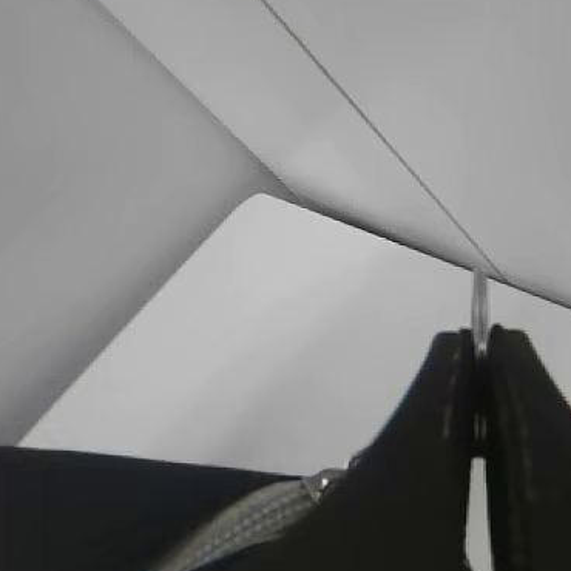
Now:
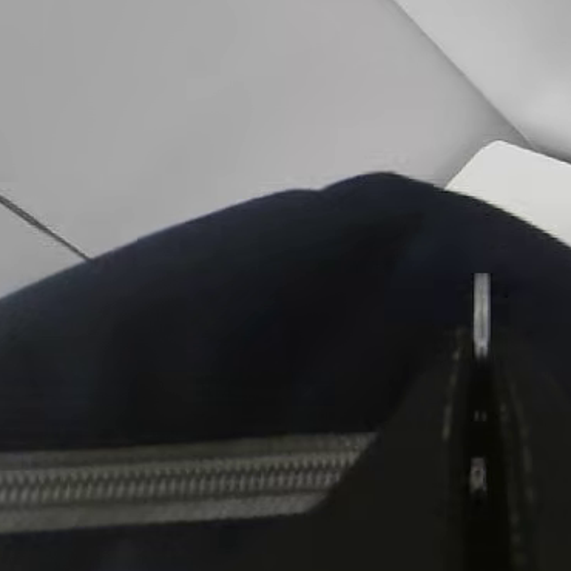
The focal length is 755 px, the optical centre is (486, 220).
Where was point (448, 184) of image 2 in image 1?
[205, 241]
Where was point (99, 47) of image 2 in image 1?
out of view
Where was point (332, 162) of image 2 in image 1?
[66, 216]
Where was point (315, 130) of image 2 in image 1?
[44, 180]
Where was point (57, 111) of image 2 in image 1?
out of view
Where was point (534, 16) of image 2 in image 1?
[280, 72]
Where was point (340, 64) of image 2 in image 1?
[76, 108]
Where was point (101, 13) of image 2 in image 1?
out of view
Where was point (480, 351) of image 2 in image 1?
on the gripper
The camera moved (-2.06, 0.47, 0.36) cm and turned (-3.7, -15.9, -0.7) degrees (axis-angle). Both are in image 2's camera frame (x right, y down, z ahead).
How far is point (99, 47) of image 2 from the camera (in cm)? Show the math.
Match in image 1: out of view, so can't triangulate
Estimated depth ~ 65.8 cm
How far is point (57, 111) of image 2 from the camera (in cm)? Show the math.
Match in image 1: out of view, so can't triangulate
Estimated depth ~ 66.1 cm
